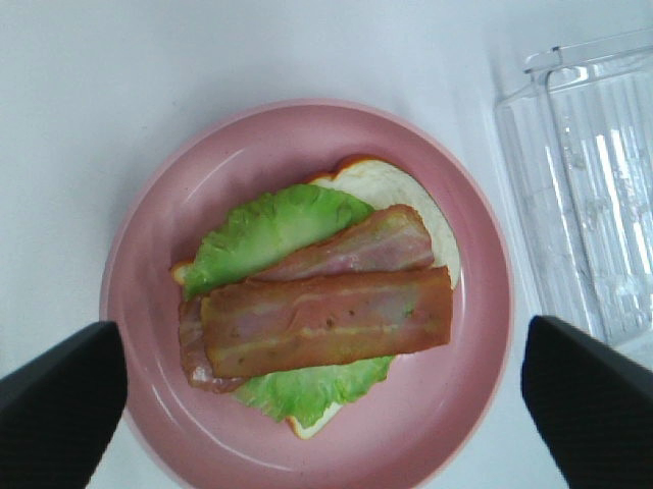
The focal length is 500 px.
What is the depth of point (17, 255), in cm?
23.8
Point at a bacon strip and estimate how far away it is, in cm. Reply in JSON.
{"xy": [263, 326], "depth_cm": 23.6}
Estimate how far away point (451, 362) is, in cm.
28.9
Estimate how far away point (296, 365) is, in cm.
24.1
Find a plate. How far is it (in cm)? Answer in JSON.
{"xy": [389, 440], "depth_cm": 27.8}
